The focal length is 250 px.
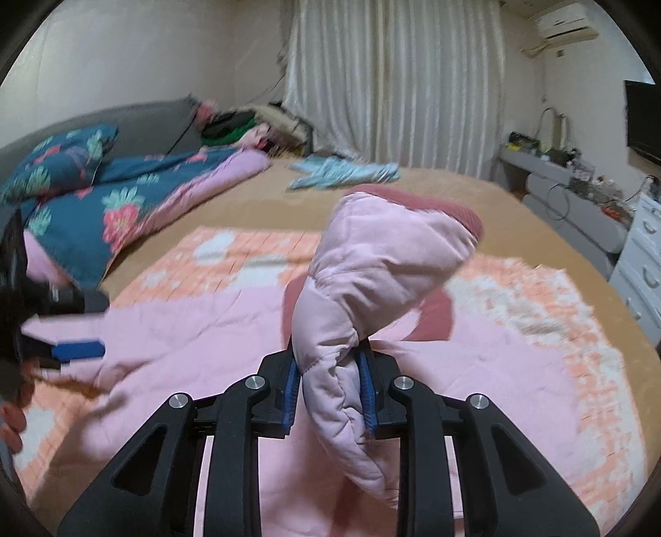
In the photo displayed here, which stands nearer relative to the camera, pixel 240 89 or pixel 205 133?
pixel 205 133

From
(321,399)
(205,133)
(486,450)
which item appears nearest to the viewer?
(486,450)

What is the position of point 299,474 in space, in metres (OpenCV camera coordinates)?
(-0.024, 0.171, 0.161)

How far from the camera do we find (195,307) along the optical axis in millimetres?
335

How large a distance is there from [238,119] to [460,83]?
2.098m

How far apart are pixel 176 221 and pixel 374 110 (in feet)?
7.106

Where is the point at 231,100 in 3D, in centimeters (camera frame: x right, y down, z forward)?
(-107.9, -188.6, 218.0)

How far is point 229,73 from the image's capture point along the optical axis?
2004mm

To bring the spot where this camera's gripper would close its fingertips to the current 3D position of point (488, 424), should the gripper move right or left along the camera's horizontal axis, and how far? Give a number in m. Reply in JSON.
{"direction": "right", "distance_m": 0.044}

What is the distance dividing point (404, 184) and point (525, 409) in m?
1.008

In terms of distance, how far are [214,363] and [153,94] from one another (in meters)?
2.130

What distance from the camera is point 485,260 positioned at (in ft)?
1.477

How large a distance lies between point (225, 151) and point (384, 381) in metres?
1.367

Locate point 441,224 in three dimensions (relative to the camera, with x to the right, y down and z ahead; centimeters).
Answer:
(4.2, -1.7, 8.8)

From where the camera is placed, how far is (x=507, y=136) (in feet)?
6.261

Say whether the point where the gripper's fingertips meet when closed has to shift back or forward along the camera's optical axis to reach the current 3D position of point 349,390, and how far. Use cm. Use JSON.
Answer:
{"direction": "back", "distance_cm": 4.4}

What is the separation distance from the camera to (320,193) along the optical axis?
882 millimetres

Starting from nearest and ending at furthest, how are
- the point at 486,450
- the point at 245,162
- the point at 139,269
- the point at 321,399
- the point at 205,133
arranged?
the point at 486,450, the point at 321,399, the point at 139,269, the point at 245,162, the point at 205,133

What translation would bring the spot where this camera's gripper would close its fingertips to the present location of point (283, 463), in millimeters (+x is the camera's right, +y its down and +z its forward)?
(-40, 130, 40)

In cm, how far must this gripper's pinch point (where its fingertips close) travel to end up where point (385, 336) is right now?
19.0

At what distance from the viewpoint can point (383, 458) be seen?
0.246 ft

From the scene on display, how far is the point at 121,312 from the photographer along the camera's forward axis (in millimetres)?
312

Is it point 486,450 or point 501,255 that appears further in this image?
point 501,255

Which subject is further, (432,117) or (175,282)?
(432,117)

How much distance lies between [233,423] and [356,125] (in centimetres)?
261.7

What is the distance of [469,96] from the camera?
1.765 metres

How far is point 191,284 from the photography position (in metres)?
0.429
